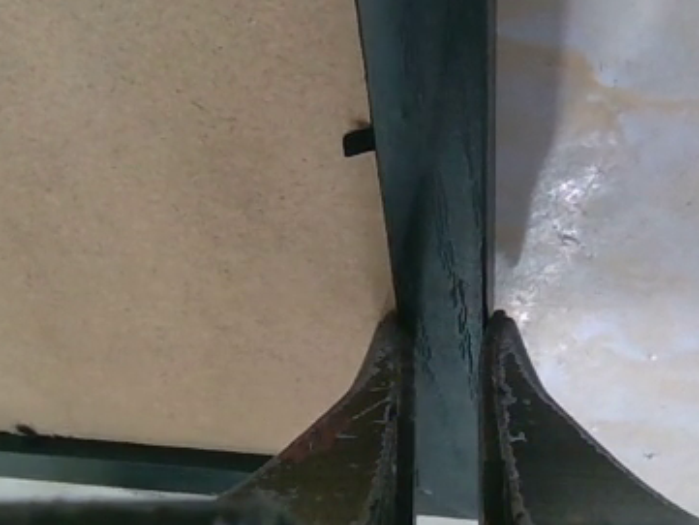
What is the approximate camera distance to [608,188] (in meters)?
0.13

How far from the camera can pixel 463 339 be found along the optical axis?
0.14m

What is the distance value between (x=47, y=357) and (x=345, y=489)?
4.78 inches

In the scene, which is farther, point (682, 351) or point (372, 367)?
point (682, 351)

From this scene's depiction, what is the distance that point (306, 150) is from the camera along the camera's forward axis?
126mm

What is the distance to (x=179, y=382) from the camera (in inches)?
7.20

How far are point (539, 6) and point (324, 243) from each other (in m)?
0.05

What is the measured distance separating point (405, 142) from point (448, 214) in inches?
0.57

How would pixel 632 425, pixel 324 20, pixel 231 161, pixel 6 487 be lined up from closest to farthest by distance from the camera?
pixel 324 20, pixel 231 161, pixel 632 425, pixel 6 487

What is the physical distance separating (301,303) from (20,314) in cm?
5.7

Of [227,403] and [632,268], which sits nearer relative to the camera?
[632,268]

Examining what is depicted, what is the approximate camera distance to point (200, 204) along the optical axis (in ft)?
0.45

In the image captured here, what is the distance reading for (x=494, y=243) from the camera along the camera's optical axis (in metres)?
0.14

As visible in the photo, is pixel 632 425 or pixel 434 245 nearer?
pixel 434 245

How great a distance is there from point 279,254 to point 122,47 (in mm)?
43

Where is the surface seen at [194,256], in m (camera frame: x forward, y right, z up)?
(0.149, -0.026, 0.001)

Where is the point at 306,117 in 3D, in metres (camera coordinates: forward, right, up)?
(0.121, -0.006, 0.021)

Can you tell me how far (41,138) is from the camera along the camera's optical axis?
5.25 inches

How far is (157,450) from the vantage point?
0.21m

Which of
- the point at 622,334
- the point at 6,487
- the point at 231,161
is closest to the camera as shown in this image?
the point at 231,161

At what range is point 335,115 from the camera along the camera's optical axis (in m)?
0.12

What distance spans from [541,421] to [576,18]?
52 millimetres

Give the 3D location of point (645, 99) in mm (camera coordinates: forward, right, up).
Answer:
(113, 42, 23)
